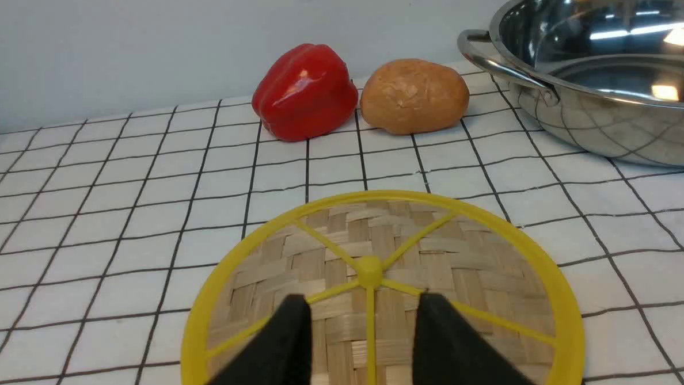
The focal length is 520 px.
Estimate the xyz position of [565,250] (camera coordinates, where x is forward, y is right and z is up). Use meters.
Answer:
(0.318, 0.138, -0.035)

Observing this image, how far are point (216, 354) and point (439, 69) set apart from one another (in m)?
0.282

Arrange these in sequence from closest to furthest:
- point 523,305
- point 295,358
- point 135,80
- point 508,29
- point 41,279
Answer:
1. point 295,358
2. point 523,305
3. point 41,279
4. point 508,29
5. point 135,80

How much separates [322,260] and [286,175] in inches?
5.70

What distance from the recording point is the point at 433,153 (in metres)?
0.422

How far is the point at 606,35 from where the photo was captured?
1.609 feet

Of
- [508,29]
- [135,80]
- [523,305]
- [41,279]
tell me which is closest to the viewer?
[523,305]

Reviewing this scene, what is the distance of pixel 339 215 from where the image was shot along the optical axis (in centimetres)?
32.8

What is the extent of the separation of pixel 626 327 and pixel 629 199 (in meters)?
0.111

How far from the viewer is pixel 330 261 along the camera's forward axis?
0.948 ft

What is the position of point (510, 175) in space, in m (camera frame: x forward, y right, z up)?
(0.386, 0.125, 0.012)

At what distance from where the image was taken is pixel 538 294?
0.871 ft

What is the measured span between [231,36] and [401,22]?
6.72 inches

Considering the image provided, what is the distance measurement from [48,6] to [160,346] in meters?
0.360

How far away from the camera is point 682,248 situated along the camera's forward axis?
0.306 metres

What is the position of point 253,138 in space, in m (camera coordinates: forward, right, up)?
(0.477, -0.081, 0.049)

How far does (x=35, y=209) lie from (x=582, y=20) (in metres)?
0.508

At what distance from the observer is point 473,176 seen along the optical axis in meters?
0.390

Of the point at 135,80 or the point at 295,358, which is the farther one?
the point at 135,80

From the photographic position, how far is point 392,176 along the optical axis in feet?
1.322

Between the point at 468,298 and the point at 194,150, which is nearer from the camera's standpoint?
the point at 468,298

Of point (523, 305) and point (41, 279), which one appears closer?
point (523, 305)

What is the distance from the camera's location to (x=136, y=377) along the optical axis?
28.4 cm
